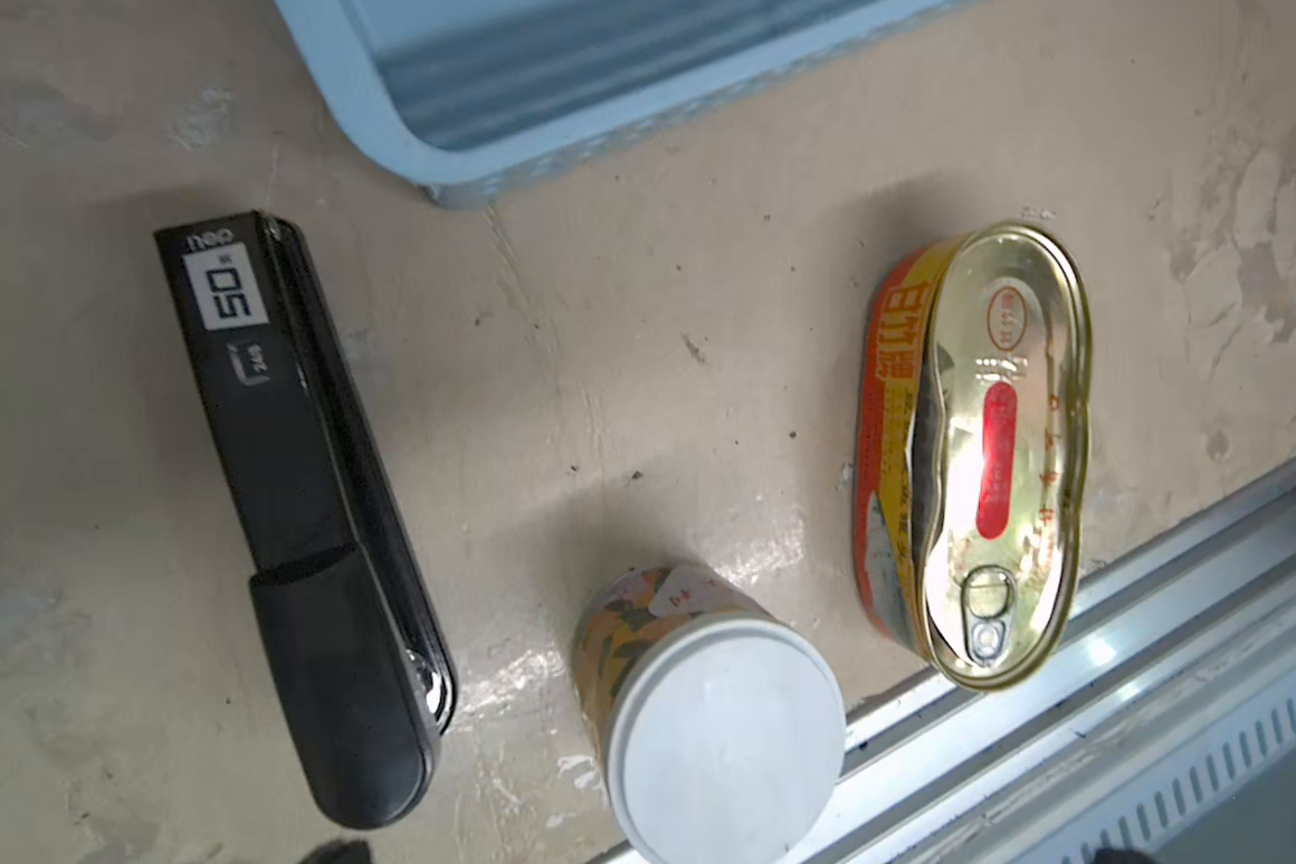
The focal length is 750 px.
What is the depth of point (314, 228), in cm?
21.4
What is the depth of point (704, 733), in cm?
18.8
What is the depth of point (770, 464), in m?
0.27
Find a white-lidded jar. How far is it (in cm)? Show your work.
Position in the image: (714, 700)
Edge pixels: (598, 749), (834, 681)
Apparent span = √((834 − 598)² + (749 − 681)²) = 246 px
Physical span ≈ 6.3 cm
Depth = focal length × physical span ÷ apparent span = 750 × 6.3 ÷ 246 = 19.2 cm
